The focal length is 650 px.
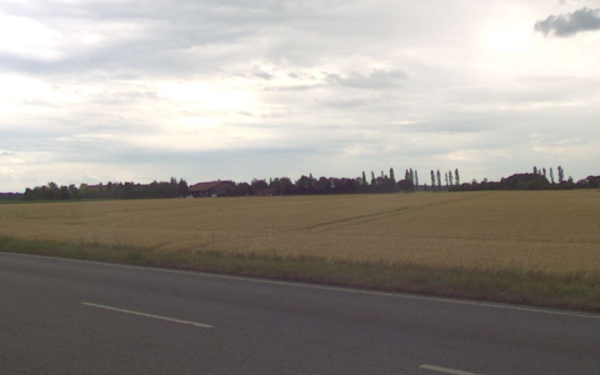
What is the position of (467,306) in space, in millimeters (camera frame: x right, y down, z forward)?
(2397, 1667, 9335)

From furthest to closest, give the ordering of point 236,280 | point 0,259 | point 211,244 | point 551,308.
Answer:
point 211,244 → point 0,259 → point 236,280 → point 551,308

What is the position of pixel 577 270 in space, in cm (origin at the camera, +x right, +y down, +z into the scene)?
(550, 161, 1294)

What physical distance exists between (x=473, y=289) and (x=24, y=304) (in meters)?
7.00

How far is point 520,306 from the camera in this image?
934 centimetres

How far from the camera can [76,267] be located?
53.4ft

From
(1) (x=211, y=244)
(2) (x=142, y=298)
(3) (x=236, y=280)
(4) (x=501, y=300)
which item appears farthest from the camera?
(1) (x=211, y=244)

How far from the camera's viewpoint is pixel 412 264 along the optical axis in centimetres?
1537

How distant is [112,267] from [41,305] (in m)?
6.35

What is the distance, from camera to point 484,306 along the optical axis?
30.6ft

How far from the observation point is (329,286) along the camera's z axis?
11858 mm

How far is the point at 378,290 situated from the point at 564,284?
298 cm

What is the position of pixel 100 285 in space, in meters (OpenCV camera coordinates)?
(-3.75, 1.79, 12.19)

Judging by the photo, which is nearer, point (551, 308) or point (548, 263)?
point (551, 308)

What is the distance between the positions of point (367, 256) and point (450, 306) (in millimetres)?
7623

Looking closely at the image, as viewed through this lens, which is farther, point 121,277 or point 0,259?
point 0,259

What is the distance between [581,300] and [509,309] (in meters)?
1.12

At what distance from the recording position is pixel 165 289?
1141 cm

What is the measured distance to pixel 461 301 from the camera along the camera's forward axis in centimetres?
990

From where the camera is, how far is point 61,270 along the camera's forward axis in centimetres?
1528

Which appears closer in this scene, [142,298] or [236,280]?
[142,298]

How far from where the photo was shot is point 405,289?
36.1 ft

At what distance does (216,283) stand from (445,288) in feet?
14.5
